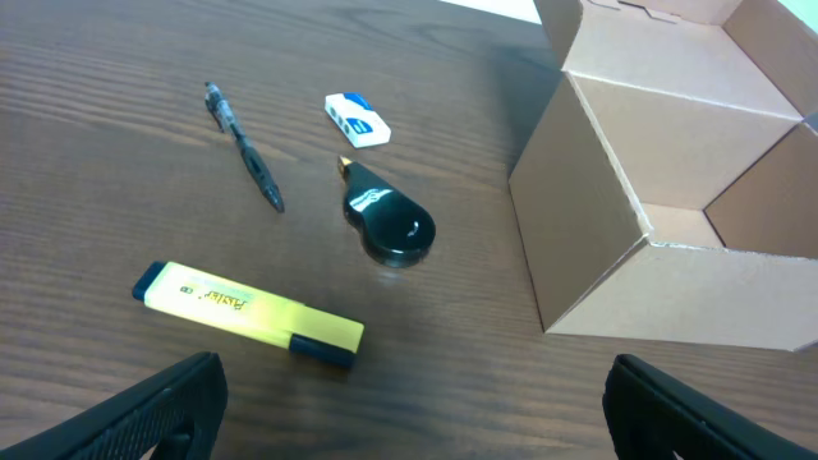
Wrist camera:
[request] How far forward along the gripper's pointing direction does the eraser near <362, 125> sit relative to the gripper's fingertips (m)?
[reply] 0.247 meters
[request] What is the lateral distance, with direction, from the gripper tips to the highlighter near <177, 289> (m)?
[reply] 0.117 meters to the left
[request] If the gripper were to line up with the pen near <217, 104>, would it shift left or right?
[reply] left
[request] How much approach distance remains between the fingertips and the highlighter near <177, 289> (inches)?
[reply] 4.0 inches
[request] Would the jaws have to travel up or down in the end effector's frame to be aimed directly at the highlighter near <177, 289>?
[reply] down
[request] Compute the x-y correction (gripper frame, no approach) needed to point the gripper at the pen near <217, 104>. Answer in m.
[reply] 0.145 meters to the left and 0.022 meters up
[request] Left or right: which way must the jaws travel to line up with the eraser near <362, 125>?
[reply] left
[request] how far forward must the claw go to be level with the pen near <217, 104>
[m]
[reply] 0.246 meters
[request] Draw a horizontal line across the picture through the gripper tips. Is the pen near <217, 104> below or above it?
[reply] above
